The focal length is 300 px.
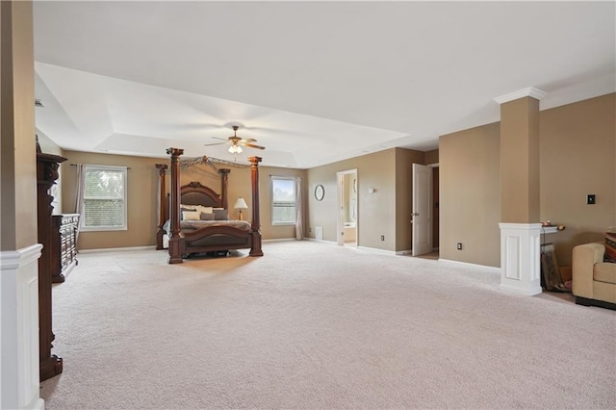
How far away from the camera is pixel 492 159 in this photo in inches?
190

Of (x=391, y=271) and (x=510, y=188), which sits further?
(x=391, y=271)

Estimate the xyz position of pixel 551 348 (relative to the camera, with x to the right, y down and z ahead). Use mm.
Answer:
(1733, 1022, 2152)

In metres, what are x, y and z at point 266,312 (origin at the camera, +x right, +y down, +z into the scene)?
(-0.41, 1.05, 2.96)

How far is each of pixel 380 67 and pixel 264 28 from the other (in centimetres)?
124

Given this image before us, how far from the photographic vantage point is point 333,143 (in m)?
7.38

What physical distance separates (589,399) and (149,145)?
26.2 ft

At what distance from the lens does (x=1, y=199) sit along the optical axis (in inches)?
50.2

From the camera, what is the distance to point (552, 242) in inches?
159

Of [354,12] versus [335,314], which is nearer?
[354,12]

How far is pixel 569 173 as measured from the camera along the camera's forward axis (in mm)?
3928

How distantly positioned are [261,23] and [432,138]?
4.56 meters

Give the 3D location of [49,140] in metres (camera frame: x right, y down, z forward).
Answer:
(-4.97, -1.25, 5.83)

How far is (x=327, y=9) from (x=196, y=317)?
2759 millimetres

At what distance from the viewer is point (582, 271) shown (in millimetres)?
3084

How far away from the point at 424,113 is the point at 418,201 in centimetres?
273

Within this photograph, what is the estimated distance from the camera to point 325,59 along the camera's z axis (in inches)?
110

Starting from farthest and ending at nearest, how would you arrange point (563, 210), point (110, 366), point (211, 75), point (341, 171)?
point (341, 171)
point (563, 210)
point (211, 75)
point (110, 366)

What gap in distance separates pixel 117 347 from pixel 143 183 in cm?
629

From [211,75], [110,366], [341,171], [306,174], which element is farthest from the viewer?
[306,174]

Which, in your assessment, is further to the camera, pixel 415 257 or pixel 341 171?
pixel 341 171

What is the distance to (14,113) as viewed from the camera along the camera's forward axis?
1316mm

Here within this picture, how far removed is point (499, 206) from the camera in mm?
4754
